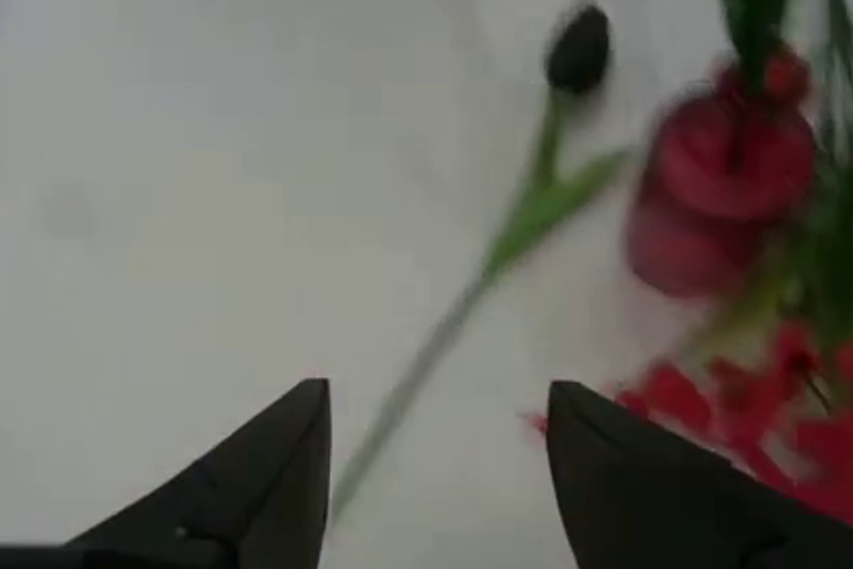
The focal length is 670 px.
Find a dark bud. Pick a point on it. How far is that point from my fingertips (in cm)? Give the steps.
Where the fingertips would meet: at (448, 414), depth ≈ 11.0 cm
Dark bud: at (580, 46), depth ≈ 34.1 cm
Ahead = object depth − fingertip depth = 34.1 − 11.0 = 23.1 cm
Right of the fingertips ≈ 8.9 cm
Down from the fingertips ≈ -14.7 cm
Straight-line distance = √(ahead² + right² + down²) = √(23.1² + 8.9² + (-14.7)²) = 28.8 cm
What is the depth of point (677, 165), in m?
0.25
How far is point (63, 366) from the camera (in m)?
0.38
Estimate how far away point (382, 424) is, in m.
0.33
